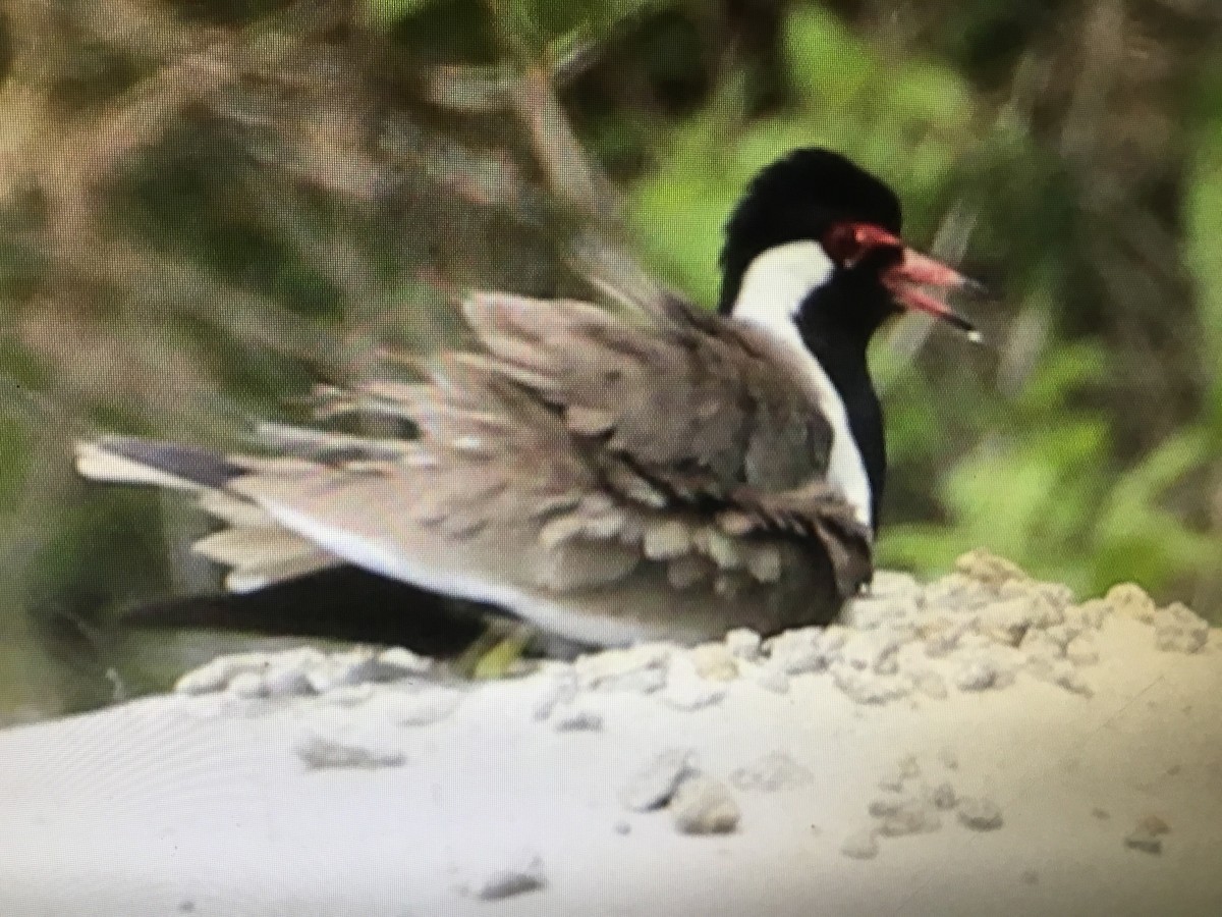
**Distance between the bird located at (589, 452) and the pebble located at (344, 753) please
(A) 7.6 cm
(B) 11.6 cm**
B

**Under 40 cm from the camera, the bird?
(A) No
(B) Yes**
A

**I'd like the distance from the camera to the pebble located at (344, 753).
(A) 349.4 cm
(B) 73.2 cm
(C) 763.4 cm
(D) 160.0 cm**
B

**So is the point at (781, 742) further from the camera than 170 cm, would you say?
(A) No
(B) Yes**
A

